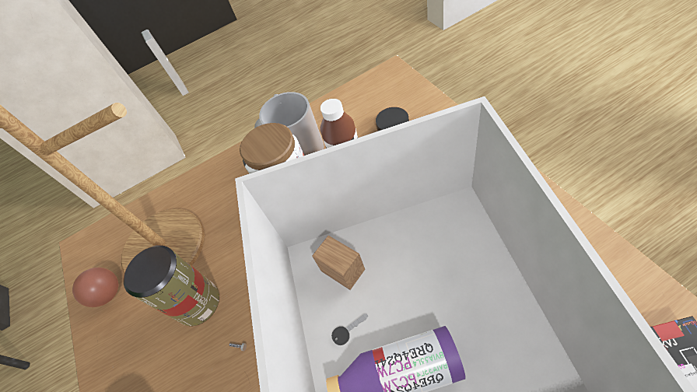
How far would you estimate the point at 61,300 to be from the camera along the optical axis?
5.501 feet

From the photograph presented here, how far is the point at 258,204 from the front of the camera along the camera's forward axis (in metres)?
0.495

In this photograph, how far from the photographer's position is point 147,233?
1.919 ft

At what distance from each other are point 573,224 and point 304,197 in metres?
0.298

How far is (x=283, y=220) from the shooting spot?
1.752 ft

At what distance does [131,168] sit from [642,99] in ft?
7.537

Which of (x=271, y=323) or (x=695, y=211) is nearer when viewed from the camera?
(x=271, y=323)

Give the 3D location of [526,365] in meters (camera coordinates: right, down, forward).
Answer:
(0.199, 0.189, 0.447)

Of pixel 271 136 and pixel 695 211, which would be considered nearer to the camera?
pixel 271 136

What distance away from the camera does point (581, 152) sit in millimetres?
1606

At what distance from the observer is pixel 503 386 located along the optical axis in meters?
0.440

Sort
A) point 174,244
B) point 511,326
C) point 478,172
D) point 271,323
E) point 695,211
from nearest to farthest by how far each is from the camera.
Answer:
point 271,323 < point 511,326 < point 478,172 < point 174,244 < point 695,211

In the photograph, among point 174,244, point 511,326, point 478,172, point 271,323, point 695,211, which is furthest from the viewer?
point 695,211

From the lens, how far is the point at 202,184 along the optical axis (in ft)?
2.279

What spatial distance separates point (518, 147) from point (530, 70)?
5.714ft

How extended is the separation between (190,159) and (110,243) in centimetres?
142.7

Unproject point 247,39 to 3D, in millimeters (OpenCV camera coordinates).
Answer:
(-631, -983, 2510)

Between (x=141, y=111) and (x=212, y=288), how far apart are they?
147.0 centimetres

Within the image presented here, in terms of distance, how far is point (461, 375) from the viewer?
41.7 centimetres

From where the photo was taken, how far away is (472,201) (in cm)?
57.5

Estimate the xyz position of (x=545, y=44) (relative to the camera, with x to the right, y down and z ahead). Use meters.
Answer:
(0.979, -0.751, 1.987)

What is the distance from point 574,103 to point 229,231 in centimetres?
169.0

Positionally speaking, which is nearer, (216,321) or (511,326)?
(511,326)
